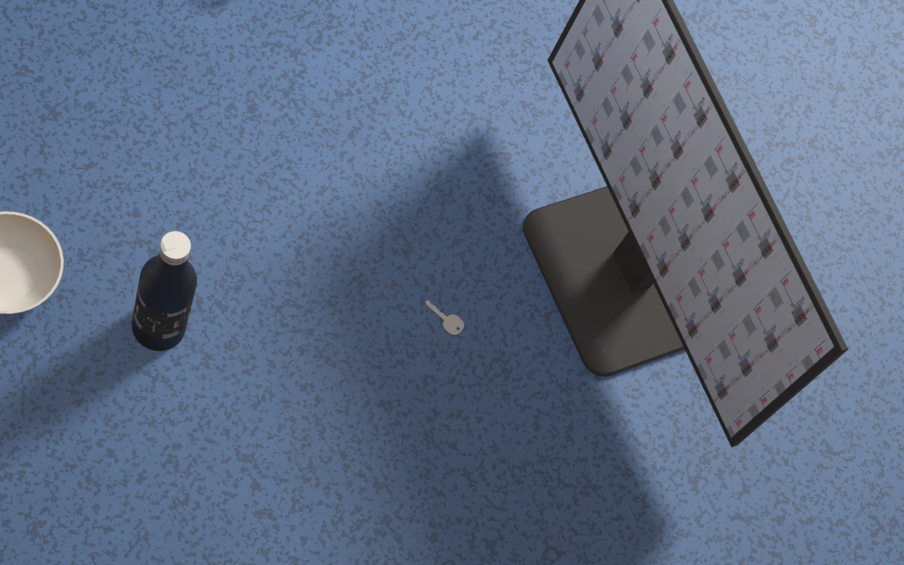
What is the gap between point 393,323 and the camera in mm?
2224

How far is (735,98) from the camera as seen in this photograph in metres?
2.437

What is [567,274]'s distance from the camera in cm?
228.3

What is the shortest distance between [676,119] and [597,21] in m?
0.170

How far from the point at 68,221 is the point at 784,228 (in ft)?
2.656

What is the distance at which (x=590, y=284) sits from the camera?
228.5 centimetres

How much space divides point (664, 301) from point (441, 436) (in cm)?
29.5

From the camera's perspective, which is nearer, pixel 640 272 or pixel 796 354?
pixel 796 354

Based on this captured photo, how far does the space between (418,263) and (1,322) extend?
477 millimetres

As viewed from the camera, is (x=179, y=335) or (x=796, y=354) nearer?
(x=796, y=354)

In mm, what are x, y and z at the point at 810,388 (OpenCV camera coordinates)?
(426, 126, 2306)

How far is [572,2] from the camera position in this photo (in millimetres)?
2439

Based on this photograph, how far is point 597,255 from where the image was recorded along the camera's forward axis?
7.550 ft

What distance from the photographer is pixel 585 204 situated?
232.4 cm

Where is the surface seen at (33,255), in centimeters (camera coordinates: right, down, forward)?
(-46.5, -3.0, 215.6)

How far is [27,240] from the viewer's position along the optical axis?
2154 mm

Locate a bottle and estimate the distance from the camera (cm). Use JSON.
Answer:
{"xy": [164, 295], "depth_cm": 201.5}

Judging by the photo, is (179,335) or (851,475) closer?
(179,335)
